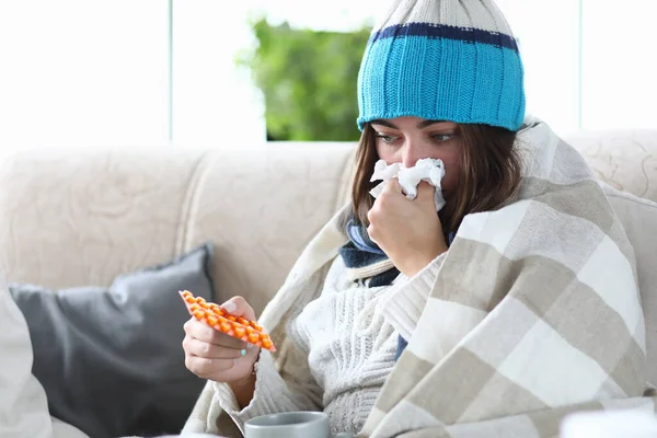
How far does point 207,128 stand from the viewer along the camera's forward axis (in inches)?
140

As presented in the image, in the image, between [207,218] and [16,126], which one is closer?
[207,218]

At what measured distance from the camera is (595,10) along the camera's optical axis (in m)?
3.94

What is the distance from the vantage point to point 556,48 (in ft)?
12.8

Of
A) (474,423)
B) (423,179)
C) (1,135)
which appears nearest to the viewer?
(474,423)

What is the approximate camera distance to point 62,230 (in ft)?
6.23

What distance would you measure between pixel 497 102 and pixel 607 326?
368 millimetres

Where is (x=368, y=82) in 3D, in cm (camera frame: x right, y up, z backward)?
(6, 21, -132)

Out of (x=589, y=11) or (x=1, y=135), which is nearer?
(x=1, y=135)

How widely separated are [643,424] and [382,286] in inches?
19.5

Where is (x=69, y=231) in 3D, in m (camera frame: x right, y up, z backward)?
(-0.57, -0.03, -1.90)

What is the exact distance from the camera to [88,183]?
76.2 inches

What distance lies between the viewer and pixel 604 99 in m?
3.92

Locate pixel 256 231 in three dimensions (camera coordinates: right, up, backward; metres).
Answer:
(-0.15, -0.03, -1.82)

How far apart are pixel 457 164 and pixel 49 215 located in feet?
3.38

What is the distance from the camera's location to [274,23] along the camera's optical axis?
3.44 m

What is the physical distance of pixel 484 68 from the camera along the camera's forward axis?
126 centimetres

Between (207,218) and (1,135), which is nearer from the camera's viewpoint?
(207,218)

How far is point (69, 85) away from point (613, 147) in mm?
2423

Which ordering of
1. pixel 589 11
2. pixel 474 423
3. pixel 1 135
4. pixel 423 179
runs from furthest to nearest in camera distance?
pixel 589 11
pixel 1 135
pixel 423 179
pixel 474 423

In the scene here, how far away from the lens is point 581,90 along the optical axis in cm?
393

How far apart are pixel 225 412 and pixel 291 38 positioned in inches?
84.3

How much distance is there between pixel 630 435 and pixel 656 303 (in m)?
0.34
